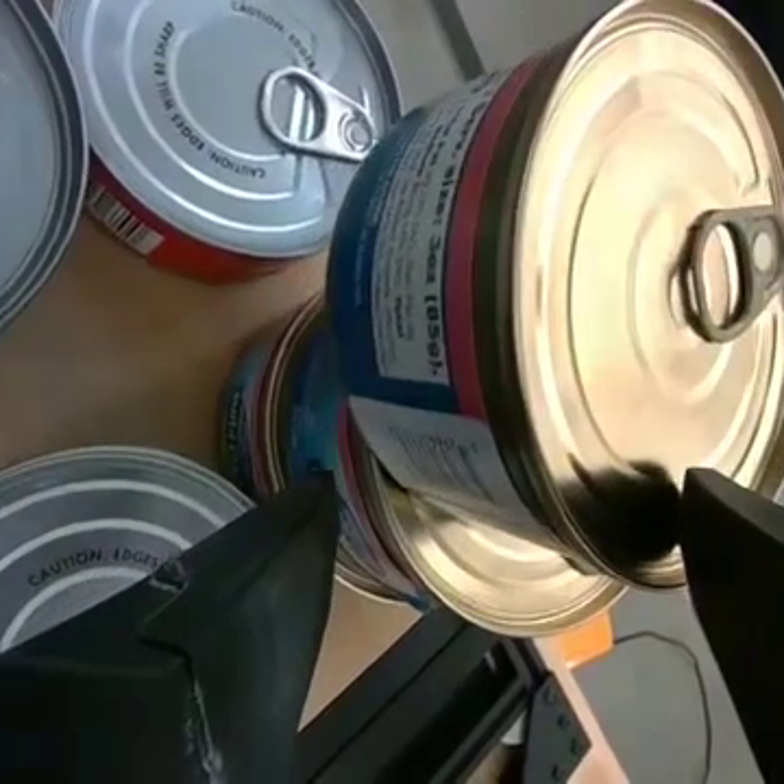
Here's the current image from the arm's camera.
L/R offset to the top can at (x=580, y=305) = Right: 0.6 centimeters
